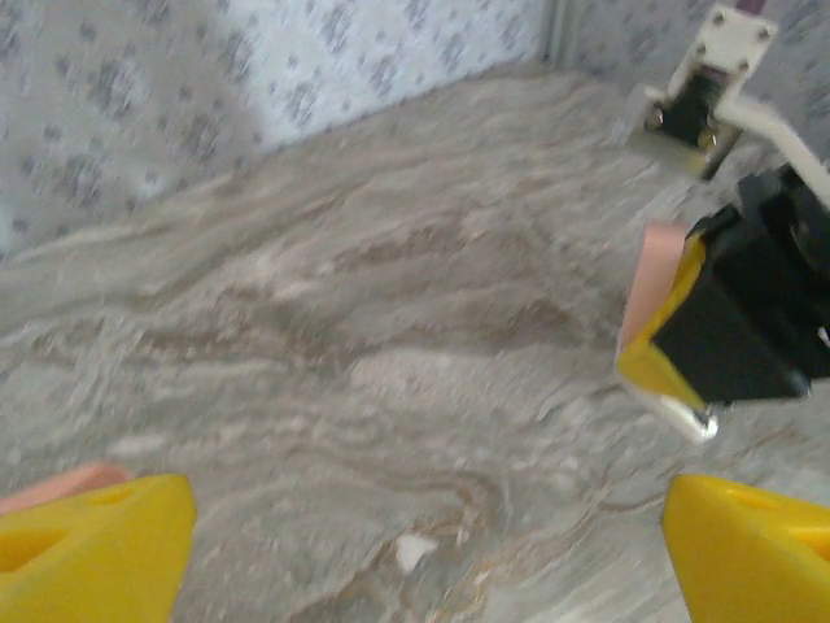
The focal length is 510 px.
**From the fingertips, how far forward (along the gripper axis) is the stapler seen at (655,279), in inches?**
5.1 in

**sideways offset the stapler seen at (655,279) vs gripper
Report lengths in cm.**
9.5 cm right

